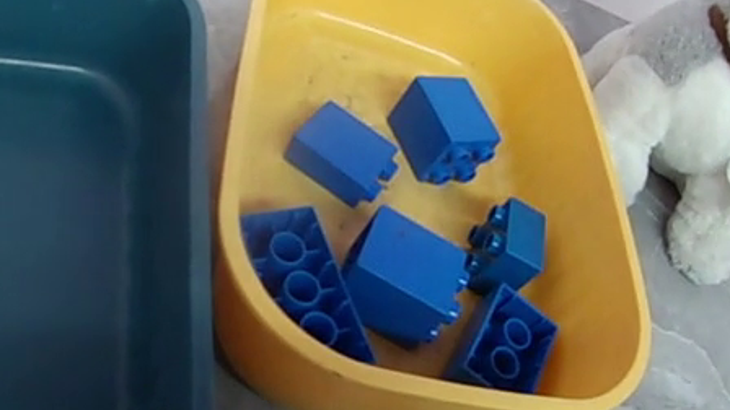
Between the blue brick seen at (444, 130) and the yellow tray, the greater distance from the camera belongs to the yellow tray.
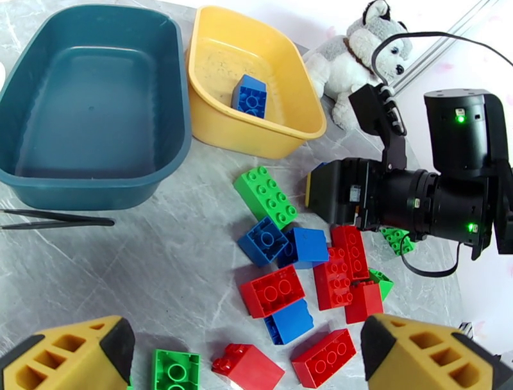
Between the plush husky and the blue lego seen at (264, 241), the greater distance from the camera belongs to the plush husky.
